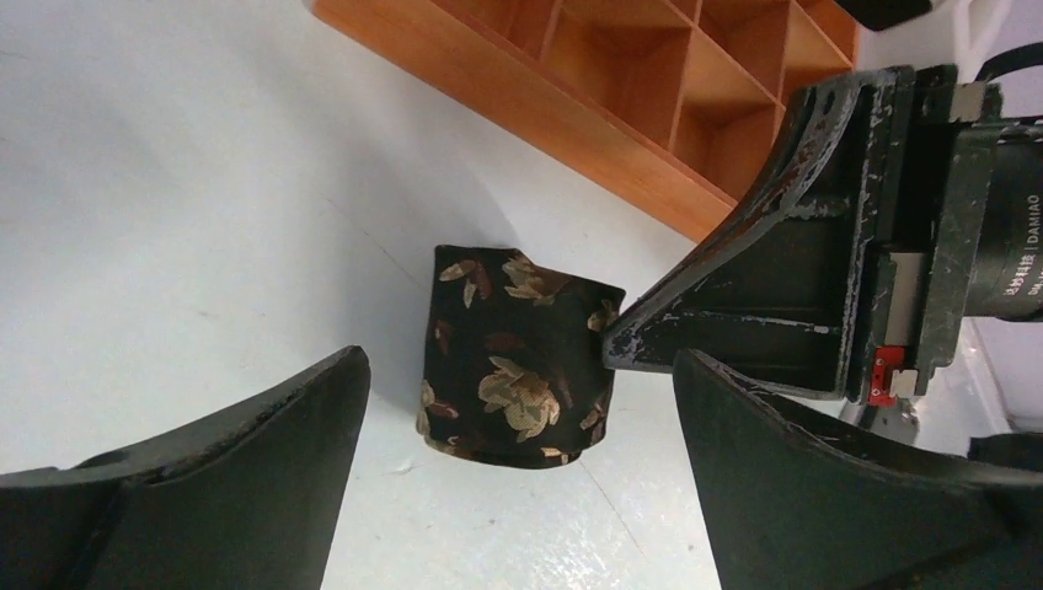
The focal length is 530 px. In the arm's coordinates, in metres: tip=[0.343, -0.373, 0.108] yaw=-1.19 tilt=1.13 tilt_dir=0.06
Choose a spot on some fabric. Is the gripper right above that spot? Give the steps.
Fabric: pixel (515, 390)
Going straight down, the gripper lands at: (432, 363)
Offset right in the picture ≈ 0.023 m
Offset up in the picture ≈ -0.010 m
Picture right, in the arm's axes = (cos(yaw), sin(yaw)) = (cos(-1.19), sin(-1.19)) = (0.372, -0.928)
Picture up, in the arm's axes = (-sin(yaw), cos(yaw)) = (0.928, 0.372)
Move = offset right * picture right + offset up * picture up = 0.023 * (0.372, -0.928) + (-0.010) * (0.928, 0.372) = (-0.001, -0.025) m
Target = tip + move = (0.343, -0.373) + (-0.001, -0.025) = (0.342, -0.398) m
Distance to move = sqrt((-0.001)^2 + (-0.025)^2) = 0.025 m
Lined up (within 0.02 m)? 0.025 >= 0.02, so no
